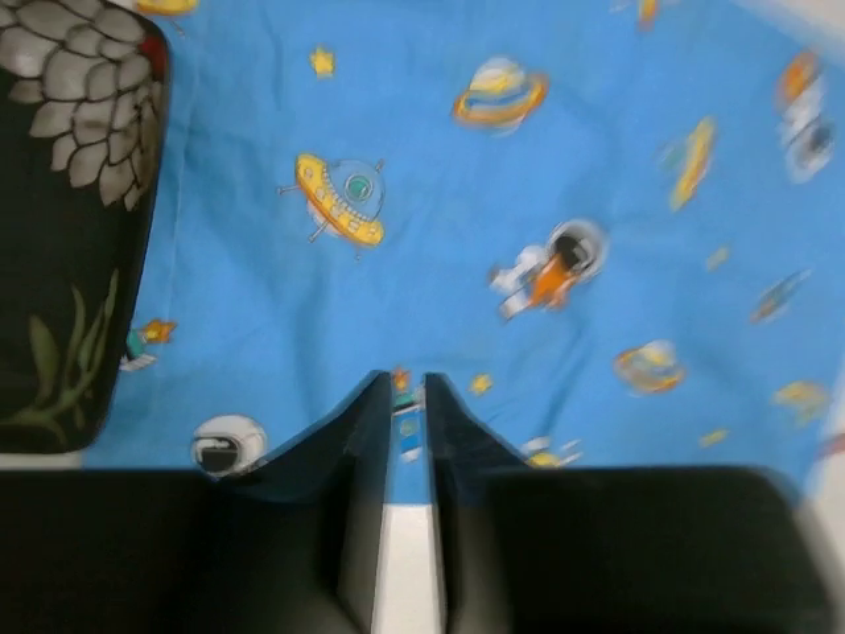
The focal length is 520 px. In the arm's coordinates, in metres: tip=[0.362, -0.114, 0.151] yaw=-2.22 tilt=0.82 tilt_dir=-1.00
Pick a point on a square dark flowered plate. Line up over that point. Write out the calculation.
Square dark flowered plate: pixel (83, 62)
Spot straight below the gripper: (327, 324)
Gap right in the picture ≈ -0.098 m
Gap up in the picture ≈ 0.116 m
Picture right, in the arm's axes = (cos(yaw), sin(yaw)) = (cos(-2.22), sin(-2.22)) = (-0.605, -0.797)
Picture up, in the arm's axes = (-sin(yaw), cos(yaw)) = (0.797, -0.605)
Move = gap right × picture right + gap up × picture up = -0.098 × (-0.605, -0.797) + 0.116 × (0.797, -0.605) = (0.152, 0.008) m
Goal = tip + move = (0.362, -0.114) + (0.152, 0.008) = (0.514, -0.106) m
Length of the move = √(0.152² + 0.008²) = 0.152 m
Lined up already (within 0.02 m)? 0.152 ≥ 0.02, so no
